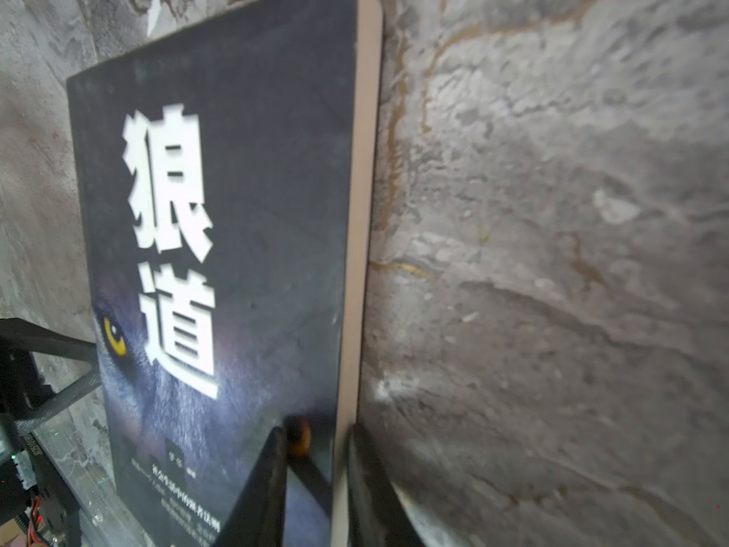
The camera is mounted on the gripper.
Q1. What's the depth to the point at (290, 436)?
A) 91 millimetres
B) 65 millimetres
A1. A) 91 millimetres

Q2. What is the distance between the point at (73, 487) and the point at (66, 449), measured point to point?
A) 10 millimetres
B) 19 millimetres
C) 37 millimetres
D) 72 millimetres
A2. C) 37 millimetres

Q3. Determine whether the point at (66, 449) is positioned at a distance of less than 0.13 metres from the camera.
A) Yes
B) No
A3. B) No

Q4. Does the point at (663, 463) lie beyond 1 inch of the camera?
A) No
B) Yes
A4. B) Yes

